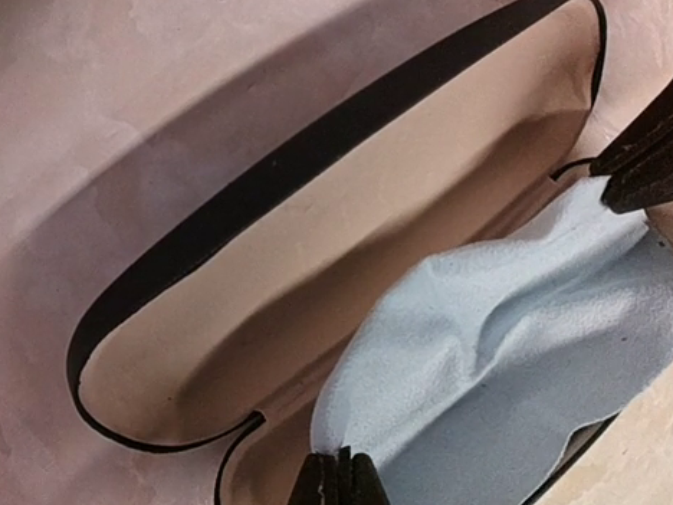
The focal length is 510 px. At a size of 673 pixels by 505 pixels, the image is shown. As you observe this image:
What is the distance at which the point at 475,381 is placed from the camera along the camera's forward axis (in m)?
0.120

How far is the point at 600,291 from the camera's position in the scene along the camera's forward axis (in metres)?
0.127

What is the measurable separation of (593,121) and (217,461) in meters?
0.166

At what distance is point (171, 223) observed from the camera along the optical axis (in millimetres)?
128

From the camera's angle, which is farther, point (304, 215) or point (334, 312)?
point (334, 312)

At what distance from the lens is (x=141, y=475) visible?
0.410 feet

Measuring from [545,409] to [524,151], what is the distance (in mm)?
74

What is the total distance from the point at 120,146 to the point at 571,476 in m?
0.183

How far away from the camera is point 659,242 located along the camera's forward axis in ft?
0.433

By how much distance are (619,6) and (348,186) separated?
0.156m

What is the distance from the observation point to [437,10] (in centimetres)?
14.8

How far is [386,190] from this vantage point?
117mm

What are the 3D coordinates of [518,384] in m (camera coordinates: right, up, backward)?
(0.046, -0.034, -0.120)

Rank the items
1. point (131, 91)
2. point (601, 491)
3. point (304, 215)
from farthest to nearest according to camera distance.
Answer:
point (601, 491), point (131, 91), point (304, 215)

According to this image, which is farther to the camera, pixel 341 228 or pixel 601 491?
pixel 601 491

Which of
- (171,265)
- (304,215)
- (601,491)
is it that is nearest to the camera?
(171,265)

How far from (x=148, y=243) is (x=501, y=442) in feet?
0.335

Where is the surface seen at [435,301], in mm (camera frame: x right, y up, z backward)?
(22, -11, -114)

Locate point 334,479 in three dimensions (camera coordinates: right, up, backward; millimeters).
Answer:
(0, -40, -84)

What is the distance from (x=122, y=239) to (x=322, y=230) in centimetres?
5.5

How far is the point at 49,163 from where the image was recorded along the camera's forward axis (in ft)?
0.394

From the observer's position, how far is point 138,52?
12.6 centimetres

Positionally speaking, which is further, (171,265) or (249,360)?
(249,360)
